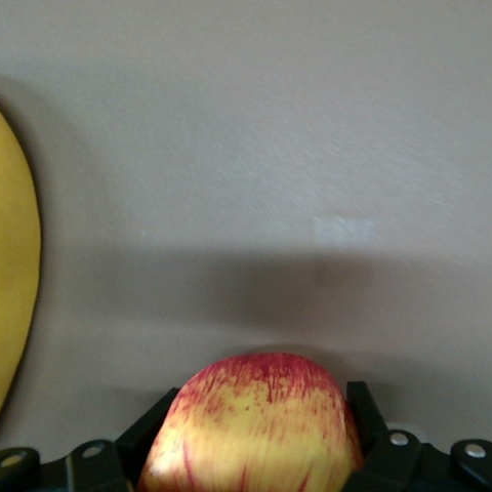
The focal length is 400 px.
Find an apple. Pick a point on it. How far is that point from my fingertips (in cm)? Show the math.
Where the fingertips would meet: pixel (268, 400), depth ≈ 16.4 cm
Apple: pixel (259, 422), depth ≈ 10.3 cm
Forward = object depth − fingertip depth = 10.3 − 16.4 = -6.1 cm
Right of the fingertips ≈ 0.2 cm
Down from the fingertips ≈ -1.7 cm
Total distance = √(forward² + right² + down²) = √((-6.1)² + 0.2² + (-1.7)²) = 6.3 cm
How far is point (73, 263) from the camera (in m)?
0.174
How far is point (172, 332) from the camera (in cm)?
17.3
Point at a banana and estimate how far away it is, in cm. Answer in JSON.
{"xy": [1, 236], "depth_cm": 14.9}
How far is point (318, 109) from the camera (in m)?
0.165
